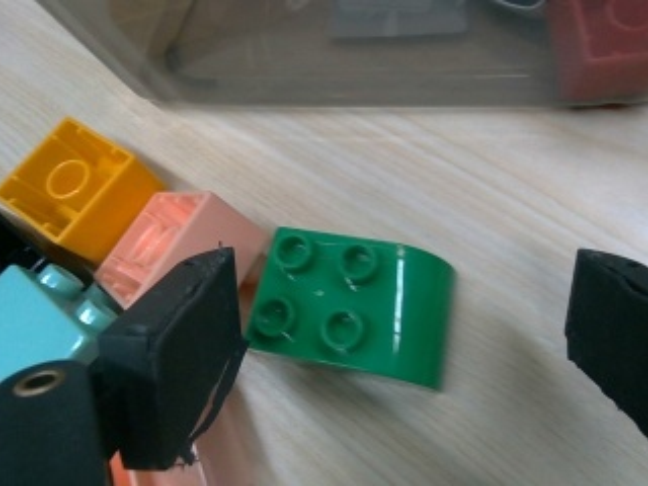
The green four-stud brick at column 351, row 304 — real length? (Unit: cm) -> 5.0 centimetres
How wide is the green four-stud brick at column 351, row 304 where the fingers would close on it? (Unit: cm) -> 3.1 centimetres
which is nearer, the green four-stud brick at column 351, row 304 or the orange brick at column 75, row 187 -> the green four-stud brick
what is distance of the pink brick at column 179, row 237 to the camera
(Unit: cm) -> 9.8 centimetres
